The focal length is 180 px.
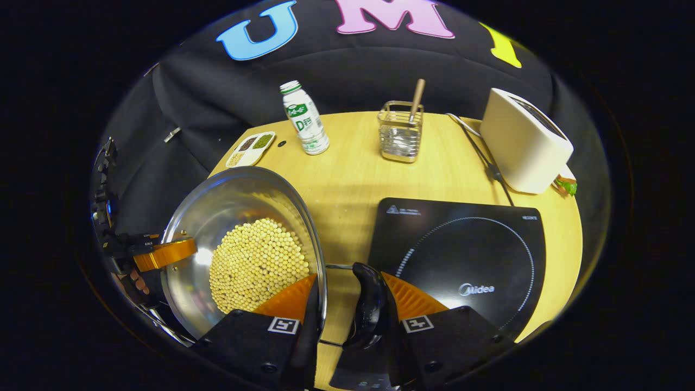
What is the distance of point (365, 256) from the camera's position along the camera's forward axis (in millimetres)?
246

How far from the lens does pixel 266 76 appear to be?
0.443 m

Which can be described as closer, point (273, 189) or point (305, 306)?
point (305, 306)

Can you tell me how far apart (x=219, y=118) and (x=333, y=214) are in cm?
75.9

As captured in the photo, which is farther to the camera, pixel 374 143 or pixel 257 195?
pixel 374 143

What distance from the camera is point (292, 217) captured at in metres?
0.179

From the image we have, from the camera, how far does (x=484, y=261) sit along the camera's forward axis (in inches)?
6.04

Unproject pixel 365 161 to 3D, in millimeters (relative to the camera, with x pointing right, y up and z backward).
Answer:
(38, 93, -362)

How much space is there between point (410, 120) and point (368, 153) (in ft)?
0.410

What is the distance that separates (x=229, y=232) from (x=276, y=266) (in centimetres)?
10.6

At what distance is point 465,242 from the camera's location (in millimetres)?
176

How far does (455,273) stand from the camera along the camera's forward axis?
159 millimetres

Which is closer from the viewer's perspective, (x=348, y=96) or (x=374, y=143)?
(x=374, y=143)

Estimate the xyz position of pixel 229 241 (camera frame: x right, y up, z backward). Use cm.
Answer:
(-17.2, -6.8, -20.5)

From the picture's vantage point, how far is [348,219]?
0.952 feet

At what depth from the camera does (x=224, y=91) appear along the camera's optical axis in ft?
1.446

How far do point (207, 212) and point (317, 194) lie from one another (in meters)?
0.208
